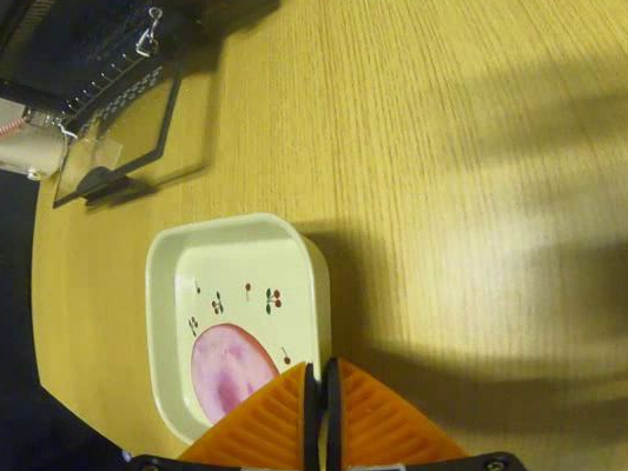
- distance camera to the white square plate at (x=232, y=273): 0.190 m
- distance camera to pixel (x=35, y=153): 0.447 m
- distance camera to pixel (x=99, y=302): 0.358 m
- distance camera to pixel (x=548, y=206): 0.136 m
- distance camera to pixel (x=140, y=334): 0.299 m
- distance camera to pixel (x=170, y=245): 0.210 m
